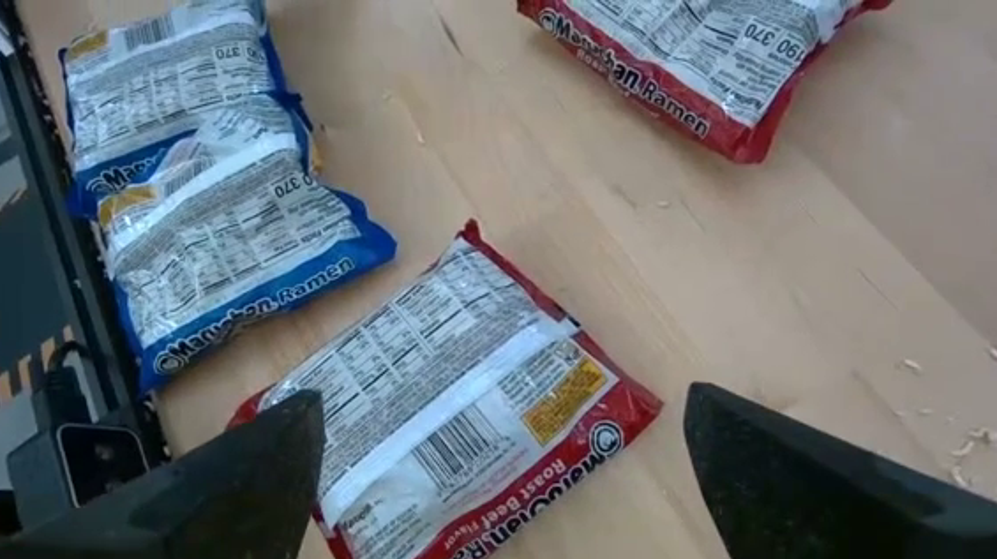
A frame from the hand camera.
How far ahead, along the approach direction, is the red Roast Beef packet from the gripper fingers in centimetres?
8.2 centimeters
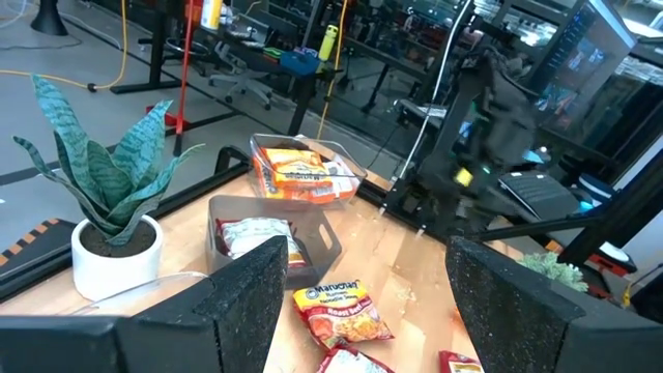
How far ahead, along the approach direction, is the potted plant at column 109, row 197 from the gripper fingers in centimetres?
24.7 centimeters
